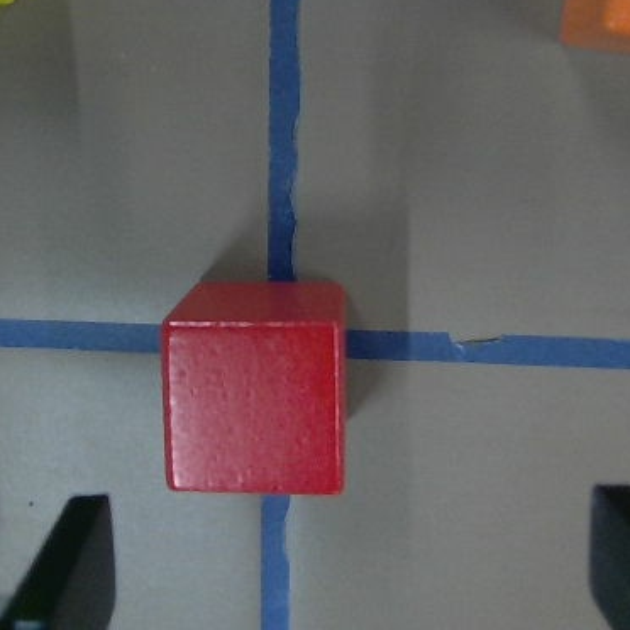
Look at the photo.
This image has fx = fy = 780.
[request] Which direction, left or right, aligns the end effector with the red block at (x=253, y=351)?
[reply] It's left for the red block at (x=253, y=351).
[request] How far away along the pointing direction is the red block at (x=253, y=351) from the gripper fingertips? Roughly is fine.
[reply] 5 cm ahead.
